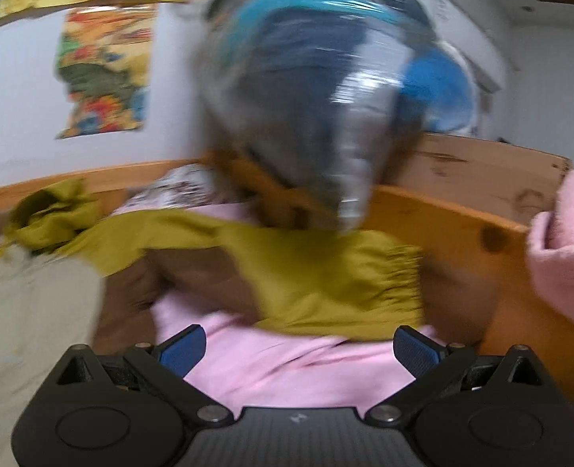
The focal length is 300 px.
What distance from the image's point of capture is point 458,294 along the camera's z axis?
262 mm

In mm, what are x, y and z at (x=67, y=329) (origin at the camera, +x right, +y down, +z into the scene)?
(-317, 128, 316)

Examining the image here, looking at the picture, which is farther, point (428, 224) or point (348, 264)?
point (348, 264)

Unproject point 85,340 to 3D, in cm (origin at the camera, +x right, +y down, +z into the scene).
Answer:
(-27.2, 13.6, 30.6)

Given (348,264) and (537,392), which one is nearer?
(537,392)

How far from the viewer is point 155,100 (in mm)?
660

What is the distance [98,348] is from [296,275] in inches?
10.76

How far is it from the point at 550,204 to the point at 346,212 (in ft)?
0.619

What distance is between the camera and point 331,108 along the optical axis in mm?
241

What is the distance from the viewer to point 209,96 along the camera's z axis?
523mm

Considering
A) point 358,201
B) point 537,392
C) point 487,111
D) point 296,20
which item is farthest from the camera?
point 487,111

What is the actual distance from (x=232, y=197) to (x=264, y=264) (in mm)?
265

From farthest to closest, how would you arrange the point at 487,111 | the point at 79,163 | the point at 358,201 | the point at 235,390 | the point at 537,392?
1. the point at 487,111
2. the point at 79,163
3. the point at 358,201
4. the point at 235,390
5. the point at 537,392

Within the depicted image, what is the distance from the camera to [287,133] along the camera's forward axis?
0.289 meters

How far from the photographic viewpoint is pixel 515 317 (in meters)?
0.197

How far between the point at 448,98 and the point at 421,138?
0.069 meters

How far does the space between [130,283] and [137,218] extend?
0.485ft

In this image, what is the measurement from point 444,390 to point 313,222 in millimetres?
406

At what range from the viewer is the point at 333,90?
24.1 centimetres

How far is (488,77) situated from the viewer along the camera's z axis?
1453 mm

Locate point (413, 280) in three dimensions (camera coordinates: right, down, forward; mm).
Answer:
(118, 43, 255)

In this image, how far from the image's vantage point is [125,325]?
0.334 meters

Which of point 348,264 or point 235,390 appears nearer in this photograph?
point 235,390
